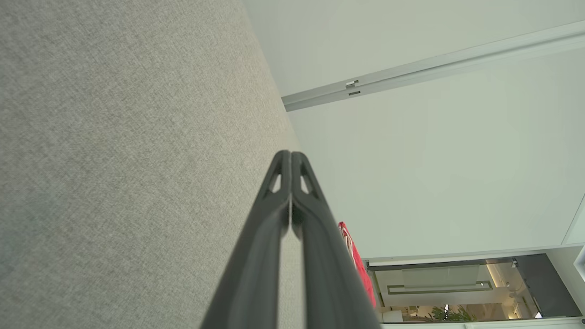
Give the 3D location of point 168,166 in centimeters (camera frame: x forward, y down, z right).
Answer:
(18.0, 0.1, -8.8)

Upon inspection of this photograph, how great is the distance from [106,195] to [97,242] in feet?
0.08

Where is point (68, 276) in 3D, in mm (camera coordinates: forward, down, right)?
(122, 56, -110)

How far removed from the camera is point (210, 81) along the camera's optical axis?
0.773ft

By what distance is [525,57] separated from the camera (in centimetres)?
66.3

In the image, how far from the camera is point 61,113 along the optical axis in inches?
4.70

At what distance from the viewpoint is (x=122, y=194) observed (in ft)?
0.49

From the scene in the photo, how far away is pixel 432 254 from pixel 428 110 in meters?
0.80

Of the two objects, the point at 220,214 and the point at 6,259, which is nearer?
the point at 6,259

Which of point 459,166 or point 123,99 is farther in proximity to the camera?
point 459,166

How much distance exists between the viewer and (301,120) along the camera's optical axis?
861 millimetres

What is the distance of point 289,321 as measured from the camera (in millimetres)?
339

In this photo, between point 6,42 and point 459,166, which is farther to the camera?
point 459,166

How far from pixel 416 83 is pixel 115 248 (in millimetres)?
806

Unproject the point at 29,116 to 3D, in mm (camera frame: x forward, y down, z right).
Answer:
(107, -22, -120)

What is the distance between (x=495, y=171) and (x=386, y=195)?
0.37m

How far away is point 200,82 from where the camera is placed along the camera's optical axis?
221mm

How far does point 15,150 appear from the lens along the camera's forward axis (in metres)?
0.10

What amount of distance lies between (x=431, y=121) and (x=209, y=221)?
0.81 m

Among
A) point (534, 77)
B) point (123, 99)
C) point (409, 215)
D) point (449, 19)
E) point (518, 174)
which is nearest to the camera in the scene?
point (123, 99)

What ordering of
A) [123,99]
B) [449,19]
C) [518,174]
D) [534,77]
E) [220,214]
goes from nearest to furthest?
[123,99], [220,214], [449,19], [534,77], [518,174]

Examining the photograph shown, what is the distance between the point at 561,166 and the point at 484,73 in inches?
18.60

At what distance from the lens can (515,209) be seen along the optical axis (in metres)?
1.02
